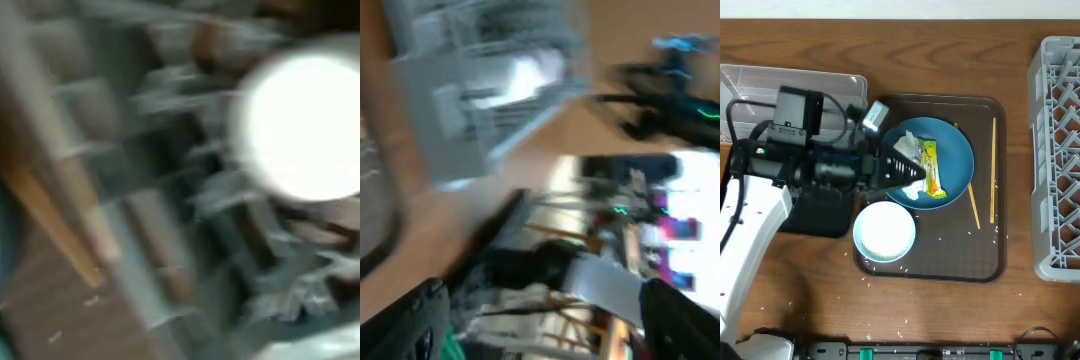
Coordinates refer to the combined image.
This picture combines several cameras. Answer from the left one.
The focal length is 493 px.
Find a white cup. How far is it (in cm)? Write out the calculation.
Pixel: (324, 124)
Edges: (312, 42), (345, 197)
Size in pixels = √((345 − 312)² + (197 − 42)²) = 158 px
Actual size ≈ 6.1 cm
Depth = focal length × actual size / size in pixels = 493 × 6.1 / 158 = 19.0 cm
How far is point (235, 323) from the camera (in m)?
0.280
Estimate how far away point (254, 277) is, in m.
0.307
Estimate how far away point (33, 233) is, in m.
0.404
